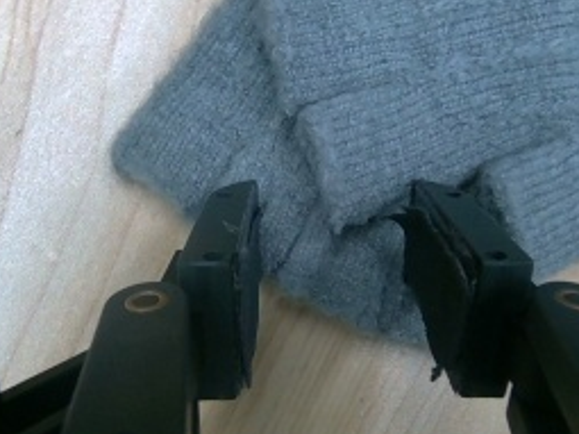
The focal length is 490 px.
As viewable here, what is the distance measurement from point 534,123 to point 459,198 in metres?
0.033

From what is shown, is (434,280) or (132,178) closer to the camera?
(434,280)

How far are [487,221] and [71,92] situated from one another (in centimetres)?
9.3

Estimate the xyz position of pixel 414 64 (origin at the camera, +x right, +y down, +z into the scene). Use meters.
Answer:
(0.027, -0.032, 0.105)

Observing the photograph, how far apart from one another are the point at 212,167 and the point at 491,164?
60 millimetres

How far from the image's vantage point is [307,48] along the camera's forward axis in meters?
0.101

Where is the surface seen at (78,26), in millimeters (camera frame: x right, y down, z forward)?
(-48, -44, 115)

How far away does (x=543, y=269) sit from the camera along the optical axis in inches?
4.10

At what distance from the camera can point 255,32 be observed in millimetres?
115

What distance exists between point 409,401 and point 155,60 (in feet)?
0.330

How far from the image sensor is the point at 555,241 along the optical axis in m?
0.104

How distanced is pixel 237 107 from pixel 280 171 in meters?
0.019

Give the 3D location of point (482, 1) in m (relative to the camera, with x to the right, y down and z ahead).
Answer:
(0.043, -0.048, 0.109)

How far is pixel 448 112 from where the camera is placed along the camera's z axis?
0.345 feet

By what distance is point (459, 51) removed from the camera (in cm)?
10.7

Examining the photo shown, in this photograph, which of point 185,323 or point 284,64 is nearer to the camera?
point 185,323

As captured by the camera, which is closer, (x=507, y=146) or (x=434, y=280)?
(x=434, y=280)

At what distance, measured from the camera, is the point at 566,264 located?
0.347 feet

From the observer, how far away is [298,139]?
0.332 ft

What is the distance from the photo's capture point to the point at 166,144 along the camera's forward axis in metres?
0.111
